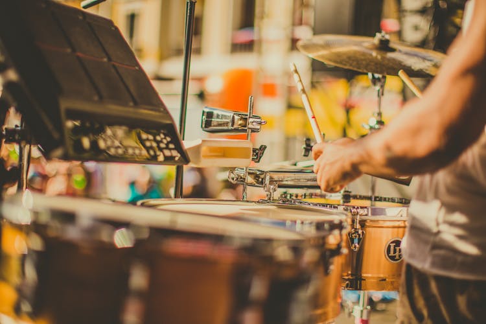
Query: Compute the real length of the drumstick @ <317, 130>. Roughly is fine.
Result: The estimate for the length of the drumstick @ <317, 130> is 1 ft.
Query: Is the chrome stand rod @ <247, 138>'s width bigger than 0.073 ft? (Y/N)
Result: N
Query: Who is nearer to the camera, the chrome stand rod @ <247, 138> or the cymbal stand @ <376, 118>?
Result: Comparing the chrome stand rod @ <247, 138> with the cymbal stand @ <376, 118>, the nearer to the camera is the chrome stand rod.
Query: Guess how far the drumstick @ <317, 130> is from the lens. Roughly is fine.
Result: Measured from the camera, the drumstick @ <317, 130> is 5 ft away.
